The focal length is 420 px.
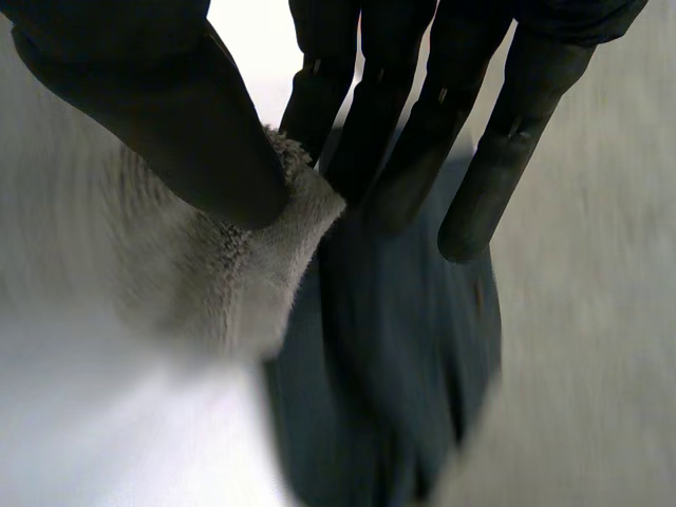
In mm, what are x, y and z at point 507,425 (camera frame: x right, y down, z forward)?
(313, 317, 747)

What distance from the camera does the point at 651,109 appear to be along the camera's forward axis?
0.511 meters

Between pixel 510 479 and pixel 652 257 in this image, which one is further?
pixel 510 479

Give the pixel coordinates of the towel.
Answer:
(264,248)

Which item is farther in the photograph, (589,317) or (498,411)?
(498,411)

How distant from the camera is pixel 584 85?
52.7cm

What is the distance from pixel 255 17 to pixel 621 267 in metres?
0.578

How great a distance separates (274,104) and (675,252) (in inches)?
22.04

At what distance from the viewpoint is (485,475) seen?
80.7cm

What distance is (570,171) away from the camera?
56.8 cm

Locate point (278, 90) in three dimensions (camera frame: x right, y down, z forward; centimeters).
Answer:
(-5.5, -15.6, 40.7)

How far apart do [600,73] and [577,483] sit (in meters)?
0.680

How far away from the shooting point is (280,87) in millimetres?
412

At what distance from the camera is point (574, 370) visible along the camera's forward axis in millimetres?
664

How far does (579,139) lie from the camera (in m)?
0.551

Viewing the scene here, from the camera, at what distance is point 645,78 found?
1.649ft

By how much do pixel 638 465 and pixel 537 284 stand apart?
0.356 meters

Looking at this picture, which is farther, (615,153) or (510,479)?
(510,479)
